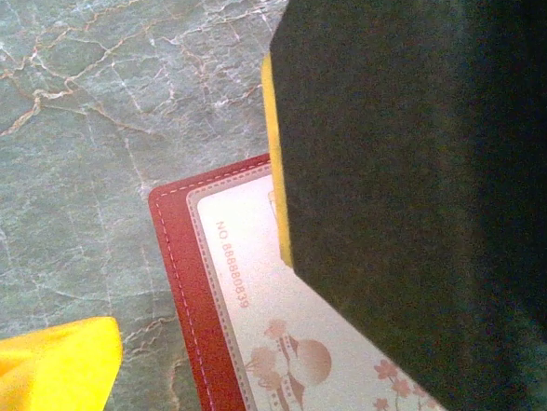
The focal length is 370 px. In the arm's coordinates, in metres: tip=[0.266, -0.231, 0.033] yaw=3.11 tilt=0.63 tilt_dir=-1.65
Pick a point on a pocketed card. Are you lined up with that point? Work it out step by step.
Pocketed card: pixel (270, 346)
Spot straight below the gripper: (297, 313)
Error right in the image ≈ -0.008 m
Error up in the image ≈ -0.009 m
Image right, in the arm's axes = (cos(yaw), sin(yaw)) = (cos(3.11), sin(3.11)) = (-1.000, 0.032)
Image up, in the arm's axes = (-sin(yaw), cos(yaw)) = (-0.032, -1.000)
Move = error right * image right + error up * image up = -0.008 * (-1.000, 0.032) + (-0.009) * (-0.032, -1.000) = (0.008, 0.009) m
New position = tip + move = (0.266, -0.231) + (0.008, 0.009) = (0.274, -0.222) m
Distance to move = sqrt(0.008^2 + 0.009^2) = 0.012 m
Lined up (within 0.02 m)? 0.012 < 0.02, so yes
